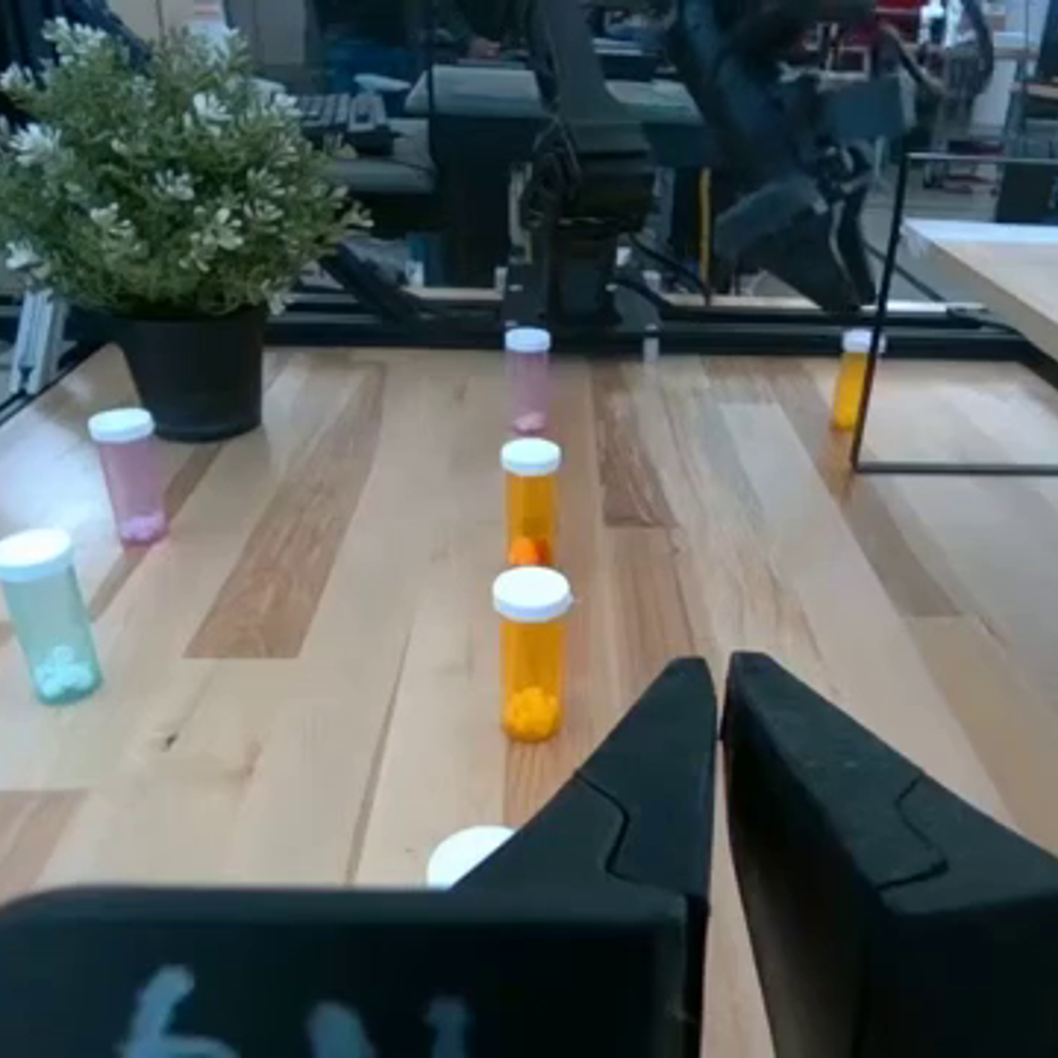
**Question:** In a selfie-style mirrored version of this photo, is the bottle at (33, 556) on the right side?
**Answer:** yes

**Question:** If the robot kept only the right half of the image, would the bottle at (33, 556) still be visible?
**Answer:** no

